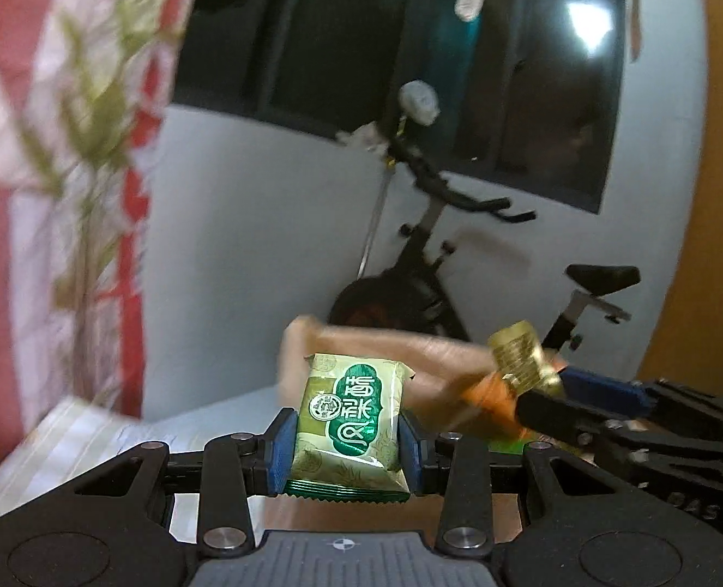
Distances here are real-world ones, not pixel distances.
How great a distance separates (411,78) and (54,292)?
5.737 feet

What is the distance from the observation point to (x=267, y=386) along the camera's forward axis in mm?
1513

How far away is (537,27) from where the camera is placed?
135.4cm

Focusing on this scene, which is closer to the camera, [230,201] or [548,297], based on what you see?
[230,201]

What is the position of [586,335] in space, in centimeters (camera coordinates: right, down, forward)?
(77.1, 13.0, 123.7)

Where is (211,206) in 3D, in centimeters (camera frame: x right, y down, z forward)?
(-42.6, -25.4, 110.1)

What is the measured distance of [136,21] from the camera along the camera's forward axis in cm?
44.1

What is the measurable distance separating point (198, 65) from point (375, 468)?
1335 mm

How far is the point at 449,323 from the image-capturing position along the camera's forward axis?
1324mm

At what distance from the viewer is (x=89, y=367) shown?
1.815 feet

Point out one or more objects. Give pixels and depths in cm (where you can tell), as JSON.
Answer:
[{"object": "green packet", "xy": [349, 426], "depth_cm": 13.3}, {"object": "beige bag", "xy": [379, 351]}, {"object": "exercise bike", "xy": [439, 259], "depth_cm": 133.4}]

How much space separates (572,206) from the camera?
127.7cm

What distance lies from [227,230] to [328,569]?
1212 millimetres

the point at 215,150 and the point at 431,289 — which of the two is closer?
the point at 215,150

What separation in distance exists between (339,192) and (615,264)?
1.03 meters

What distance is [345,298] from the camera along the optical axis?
5.094 feet

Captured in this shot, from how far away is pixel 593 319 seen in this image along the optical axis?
1.23 metres

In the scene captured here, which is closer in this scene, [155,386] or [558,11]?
[155,386]
